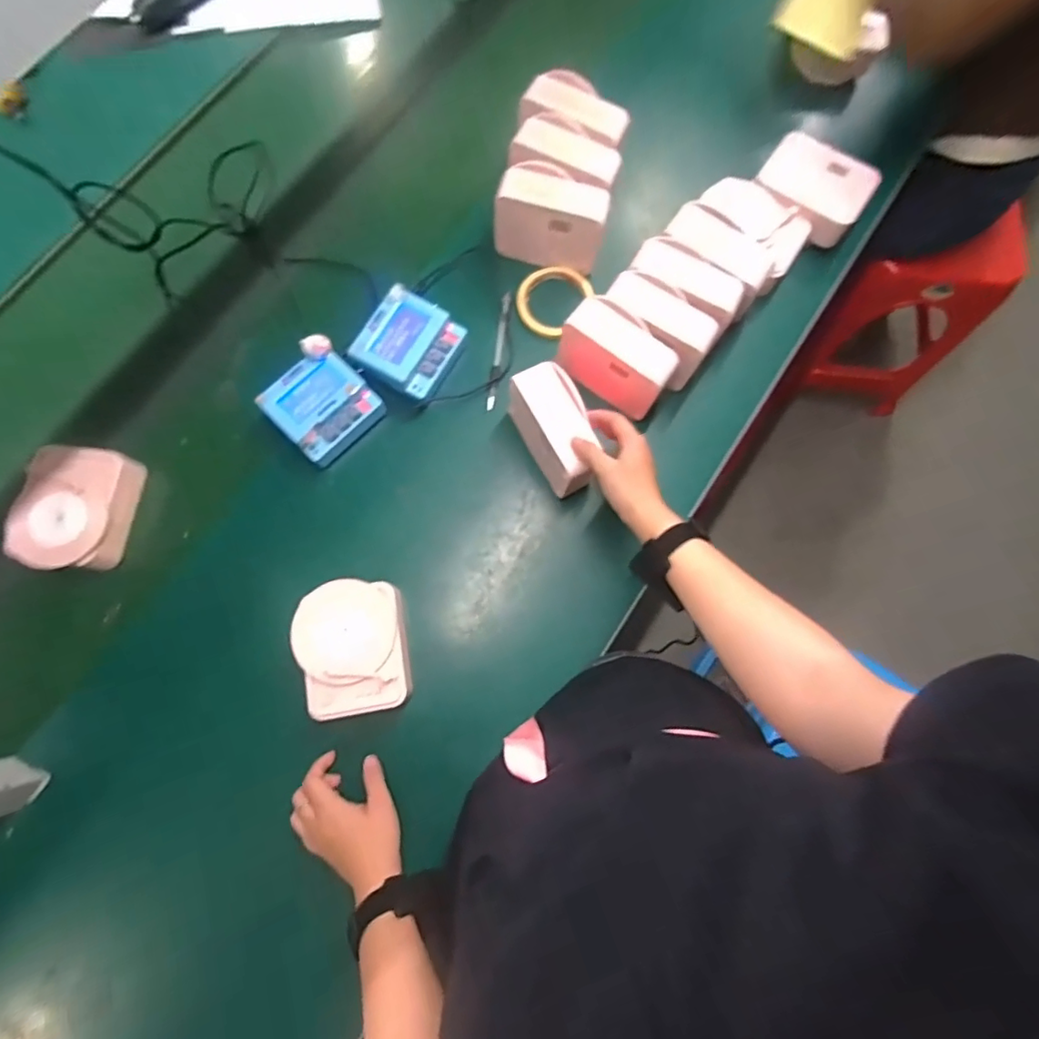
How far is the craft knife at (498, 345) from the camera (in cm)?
67.8
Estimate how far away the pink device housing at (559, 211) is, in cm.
65.6
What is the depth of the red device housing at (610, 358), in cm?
62.5
